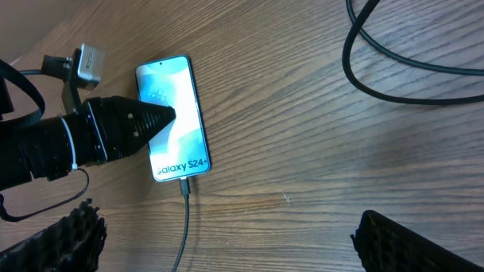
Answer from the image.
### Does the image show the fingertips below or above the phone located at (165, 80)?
below

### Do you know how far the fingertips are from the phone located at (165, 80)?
30.0 cm

